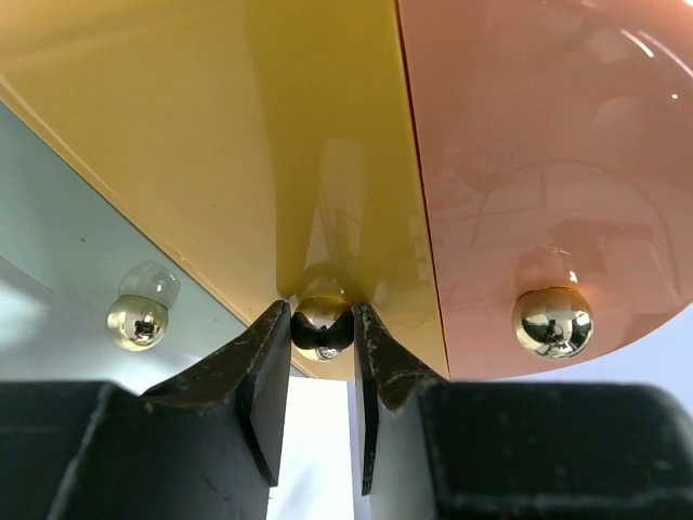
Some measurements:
(1) Camera-to-spot at pixel <690, 277> range? A rough figure will do.
Solution: approx. 11 centimeters
(2) How far is the spot at pixel <690, 277> to the spot at pixel <246, 464>? A rough figure will do.
Solution: approx. 12 centimeters
(3) Compute the depth of the spot at pixel <425, 320> in camera coordinates. A rough figure will do.
Solution: approx. 15 centimeters
